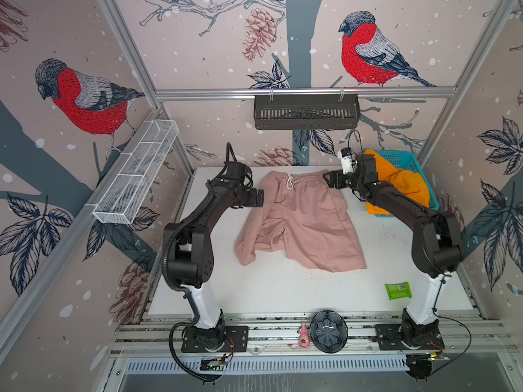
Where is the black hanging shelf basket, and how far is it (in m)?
(340, 111), 0.955 m
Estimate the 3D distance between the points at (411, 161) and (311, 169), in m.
0.479
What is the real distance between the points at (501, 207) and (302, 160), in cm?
80.2
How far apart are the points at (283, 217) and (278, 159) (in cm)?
35.0
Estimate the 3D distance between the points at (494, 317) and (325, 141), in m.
0.921
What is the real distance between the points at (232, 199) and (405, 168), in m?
0.884
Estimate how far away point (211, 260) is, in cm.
54.1
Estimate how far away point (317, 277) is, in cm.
87.3
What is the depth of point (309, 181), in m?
1.147
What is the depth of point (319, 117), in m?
1.068
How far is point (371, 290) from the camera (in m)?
0.851
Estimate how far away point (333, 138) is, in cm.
114.3
